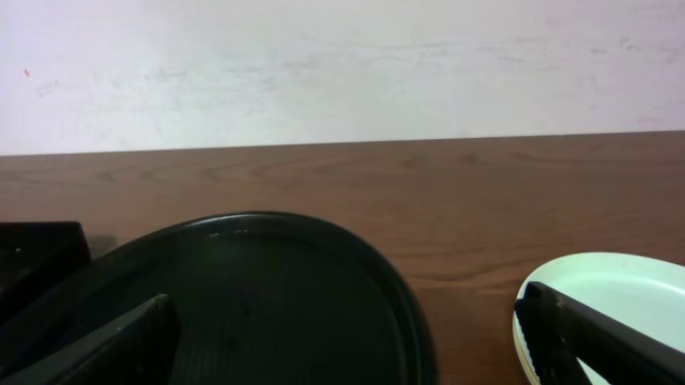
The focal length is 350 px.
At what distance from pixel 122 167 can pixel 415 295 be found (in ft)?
1.832

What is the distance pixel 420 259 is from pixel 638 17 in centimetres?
46.5

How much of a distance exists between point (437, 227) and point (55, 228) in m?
0.422

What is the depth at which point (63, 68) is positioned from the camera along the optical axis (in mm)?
615

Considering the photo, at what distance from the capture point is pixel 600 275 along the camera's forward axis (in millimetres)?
292

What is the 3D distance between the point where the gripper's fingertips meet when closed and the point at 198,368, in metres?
0.224

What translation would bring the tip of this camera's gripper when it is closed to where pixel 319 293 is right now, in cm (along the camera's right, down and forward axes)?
(-1.8, 5.9, 22.2)

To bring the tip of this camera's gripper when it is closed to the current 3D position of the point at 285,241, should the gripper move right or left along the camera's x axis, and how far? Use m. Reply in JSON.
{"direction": "left", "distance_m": 0.059}

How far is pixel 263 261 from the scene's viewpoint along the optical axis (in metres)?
0.360

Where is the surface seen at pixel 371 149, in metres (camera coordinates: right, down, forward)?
(0.054, -0.070, 0.581)

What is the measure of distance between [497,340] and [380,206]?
207 millimetres

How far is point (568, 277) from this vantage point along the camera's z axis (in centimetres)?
29.2

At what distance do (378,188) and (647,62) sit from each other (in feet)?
1.413

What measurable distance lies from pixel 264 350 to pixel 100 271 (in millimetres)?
212

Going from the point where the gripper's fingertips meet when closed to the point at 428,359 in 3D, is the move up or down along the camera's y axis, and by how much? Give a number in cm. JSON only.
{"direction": "down", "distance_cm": 8.4}

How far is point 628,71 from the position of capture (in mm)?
503

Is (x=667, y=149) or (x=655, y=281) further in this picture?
(x=667, y=149)

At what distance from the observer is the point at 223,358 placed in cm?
26.8

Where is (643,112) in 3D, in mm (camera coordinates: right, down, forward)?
(467, -120, 527)

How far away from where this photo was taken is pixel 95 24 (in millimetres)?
568

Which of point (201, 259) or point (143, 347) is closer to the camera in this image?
point (143, 347)

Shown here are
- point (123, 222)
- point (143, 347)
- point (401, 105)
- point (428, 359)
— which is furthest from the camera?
point (401, 105)

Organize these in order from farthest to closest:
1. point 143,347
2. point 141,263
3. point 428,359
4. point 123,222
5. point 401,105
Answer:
point 401,105 > point 123,222 > point 141,263 > point 428,359 > point 143,347

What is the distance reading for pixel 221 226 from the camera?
0.403 meters

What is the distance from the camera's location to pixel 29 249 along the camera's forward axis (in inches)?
15.38

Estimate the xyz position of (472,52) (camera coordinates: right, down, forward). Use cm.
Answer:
(19.9, -20.7, 51.7)

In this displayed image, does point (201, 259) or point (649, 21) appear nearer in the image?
point (201, 259)
